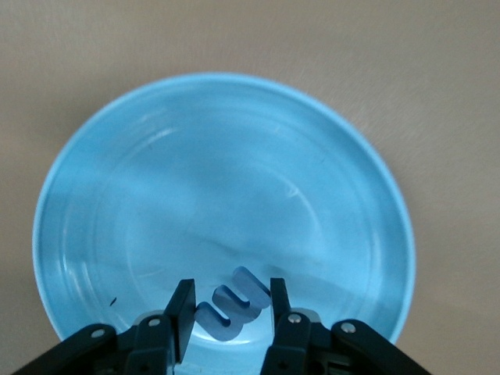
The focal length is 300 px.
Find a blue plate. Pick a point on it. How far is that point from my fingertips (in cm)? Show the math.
Where the fingertips would meet: at (231, 298), depth ≈ 16.4 cm
Blue plate: at (201, 176), depth ≈ 16.6 cm
Ahead = object depth - fingertip depth = 16.6 - 16.4 = 0.2 cm
Right of the fingertips ≈ -1.7 cm
Down from the fingertips ≈ -6.7 cm
Straight-line distance = √(ahead² + right² + down²) = √(0.2² + (-1.7)² + (-6.7)²) = 6.9 cm
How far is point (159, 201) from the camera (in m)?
0.170
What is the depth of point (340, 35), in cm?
15.2
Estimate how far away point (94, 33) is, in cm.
16.0
